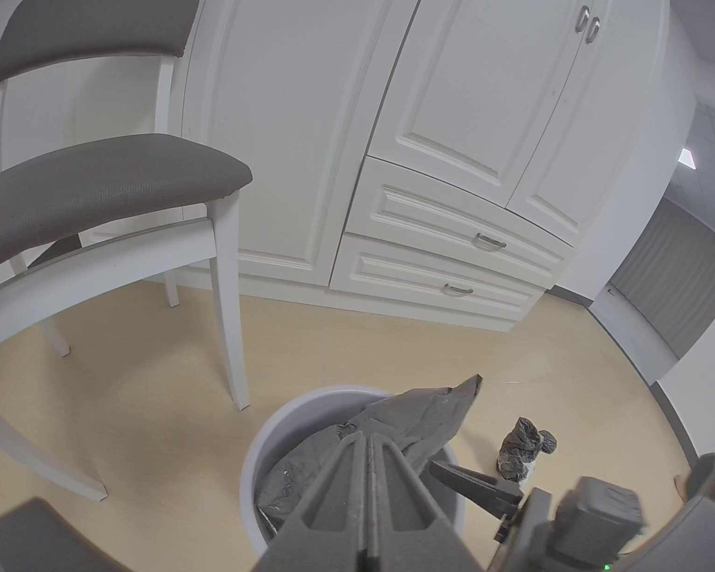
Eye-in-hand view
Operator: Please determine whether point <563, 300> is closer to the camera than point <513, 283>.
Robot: no
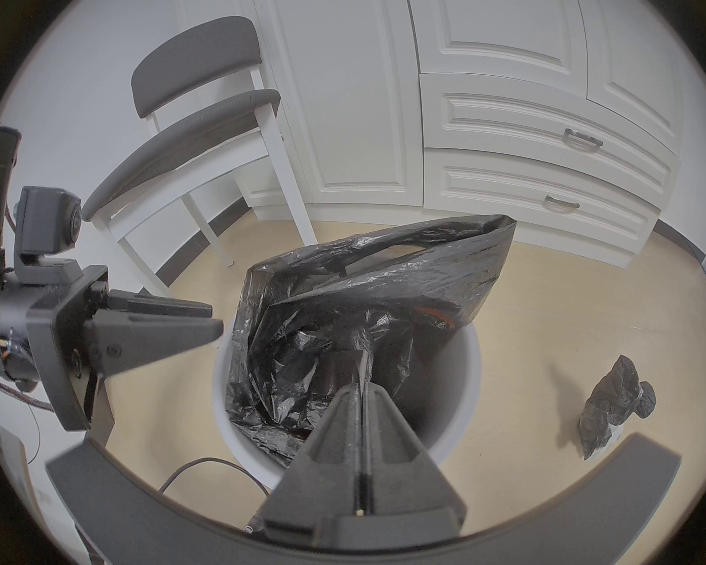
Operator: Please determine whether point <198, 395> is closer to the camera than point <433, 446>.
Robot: no
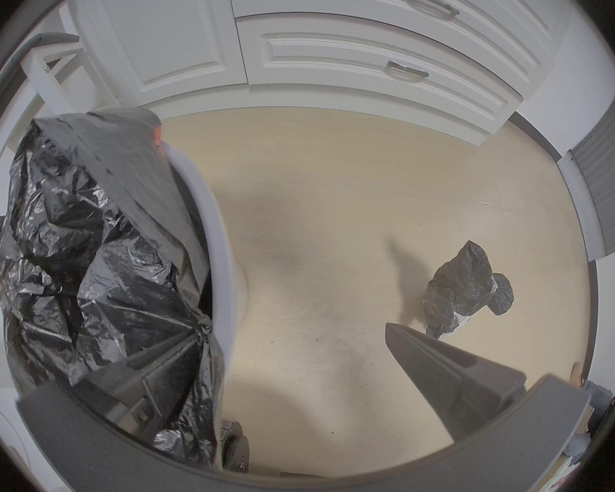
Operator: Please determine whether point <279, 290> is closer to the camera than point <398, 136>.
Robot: yes
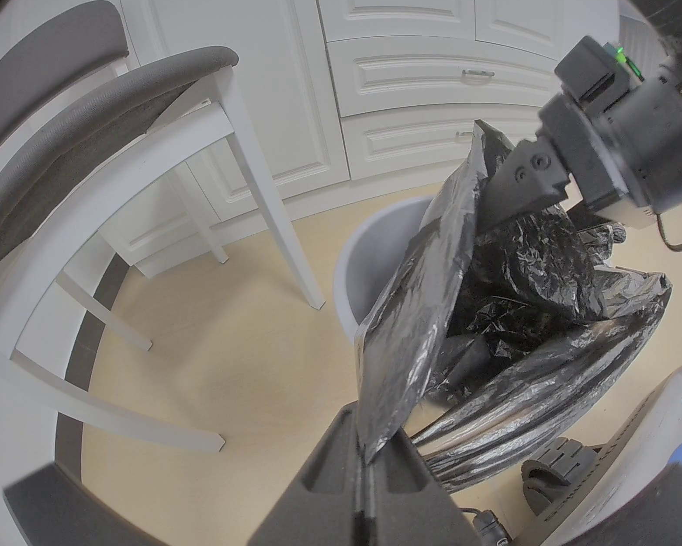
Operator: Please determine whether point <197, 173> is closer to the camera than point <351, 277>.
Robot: no
